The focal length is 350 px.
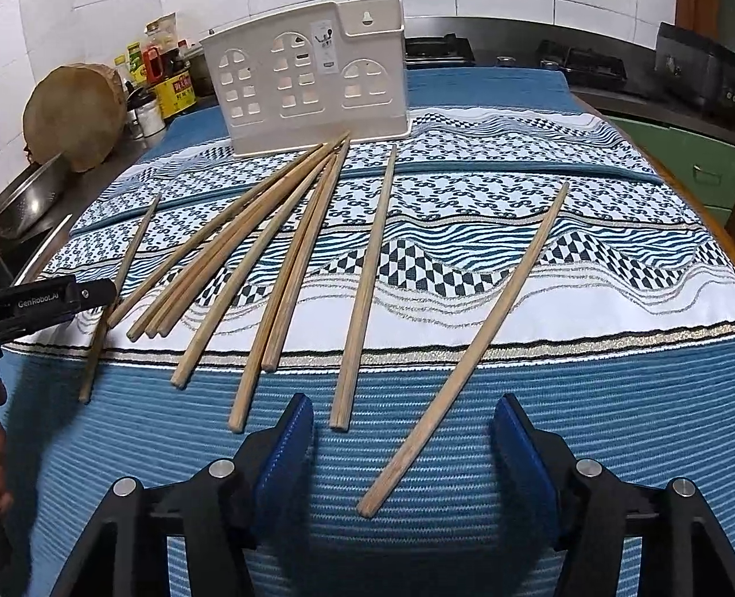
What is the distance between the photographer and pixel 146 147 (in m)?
0.60

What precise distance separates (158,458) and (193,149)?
413mm

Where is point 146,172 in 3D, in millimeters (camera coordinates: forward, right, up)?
(402, -312, 177)

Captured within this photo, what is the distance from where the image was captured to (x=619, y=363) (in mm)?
130

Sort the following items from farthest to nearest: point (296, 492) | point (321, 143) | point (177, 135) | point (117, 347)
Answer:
1. point (177, 135)
2. point (321, 143)
3. point (117, 347)
4. point (296, 492)

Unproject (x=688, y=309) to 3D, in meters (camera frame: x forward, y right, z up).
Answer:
(0.139, 0.180, -0.005)

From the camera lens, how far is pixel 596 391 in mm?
125

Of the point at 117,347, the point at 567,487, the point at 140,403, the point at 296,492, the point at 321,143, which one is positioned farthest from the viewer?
the point at 321,143

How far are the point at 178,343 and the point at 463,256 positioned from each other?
0.17m

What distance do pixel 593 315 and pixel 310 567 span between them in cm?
16.9

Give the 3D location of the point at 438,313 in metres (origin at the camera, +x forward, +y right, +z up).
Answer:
(0.167, 0.034, -0.007)

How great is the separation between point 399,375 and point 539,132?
0.29 metres

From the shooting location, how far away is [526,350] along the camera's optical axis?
145mm

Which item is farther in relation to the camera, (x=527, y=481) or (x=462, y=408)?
(x=462, y=408)

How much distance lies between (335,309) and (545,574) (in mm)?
152

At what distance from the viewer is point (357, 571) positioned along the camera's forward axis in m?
0.10

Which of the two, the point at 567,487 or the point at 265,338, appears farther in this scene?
the point at 265,338

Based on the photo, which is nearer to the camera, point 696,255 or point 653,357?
point 653,357

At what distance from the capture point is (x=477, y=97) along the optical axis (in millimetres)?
384

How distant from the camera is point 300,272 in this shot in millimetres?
194

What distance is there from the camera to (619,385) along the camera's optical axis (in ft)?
0.41

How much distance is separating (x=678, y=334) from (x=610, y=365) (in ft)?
0.17

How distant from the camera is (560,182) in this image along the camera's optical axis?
9.05 inches
